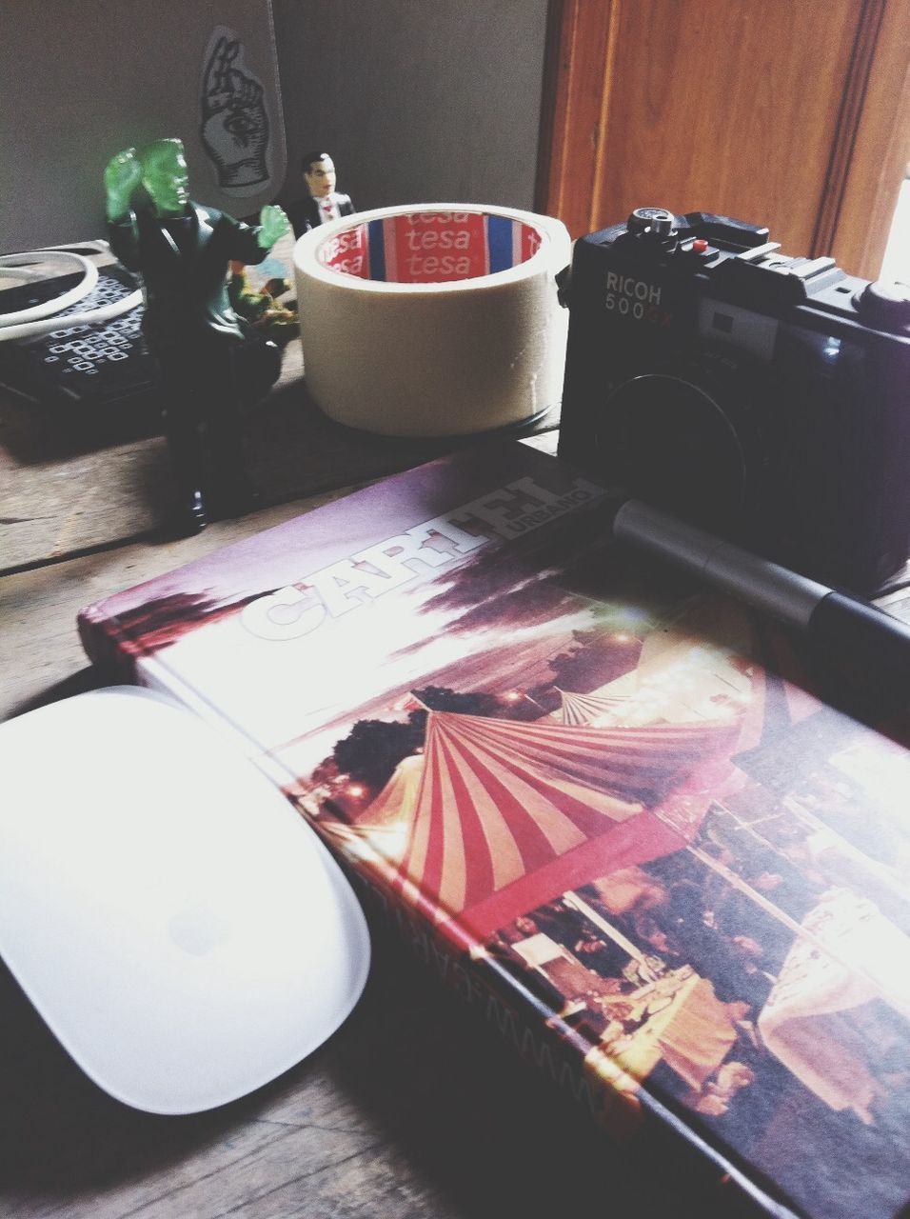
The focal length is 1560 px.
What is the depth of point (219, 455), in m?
0.488
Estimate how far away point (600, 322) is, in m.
0.467
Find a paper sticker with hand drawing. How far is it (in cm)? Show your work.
Position in the image: (234, 116)
Endpoints: (221, 26), (245, 192)
Span in the image = √((245 − 221)² + (192 − 26)²) = 168 px
Real span ≈ 7.3 cm
Depth = focal length × real span / span in the image = 1560 × 7.3 / 168 = 67.8 cm
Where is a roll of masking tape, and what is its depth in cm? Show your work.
Position in the image: (432, 318)
Endpoints: (301, 321), (566, 313)
Span in the image = √((566 − 301)² + (321 − 313)²) = 265 px
Real span ≈ 8.5 cm
Depth = focal length × real span / span in the image = 1560 × 8.5 / 265 = 50.0 cm
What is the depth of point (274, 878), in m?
0.354
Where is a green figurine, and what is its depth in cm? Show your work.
Position in the image: (192, 318)
Endpoints: (164, 139), (229, 512)
Span in the image = √((229 − 164)² + (512 − 139)²) = 379 px
Real span ≈ 11.1 cm
Depth = focal length × real span / span in the image = 1560 × 11.1 / 379 = 45.7 cm
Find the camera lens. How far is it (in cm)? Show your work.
Position in the image: (674, 449)
Endpoints: (613, 392), (742, 510)
Span in the image = √((742 − 613)² + (510 − 392)²) = 175 px
Real span ≈ 5.1 cm
Depth = focal length × real span / span in the image = 1560 × 5.1 / 175 = 45.5 cm
